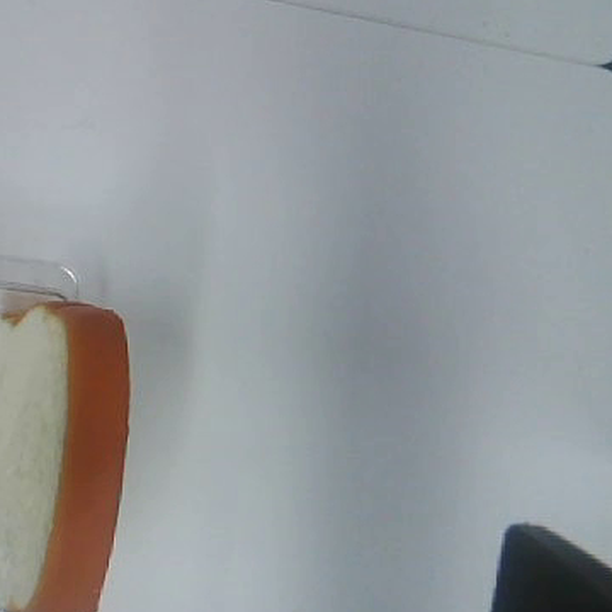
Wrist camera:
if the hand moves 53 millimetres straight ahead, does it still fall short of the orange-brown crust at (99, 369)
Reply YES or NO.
YES
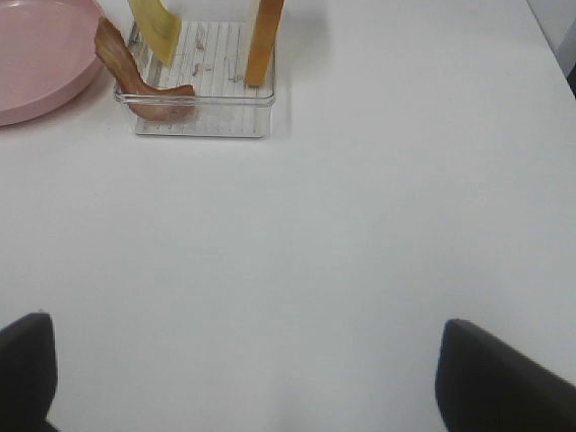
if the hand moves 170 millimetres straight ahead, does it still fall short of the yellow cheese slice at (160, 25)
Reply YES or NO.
YES
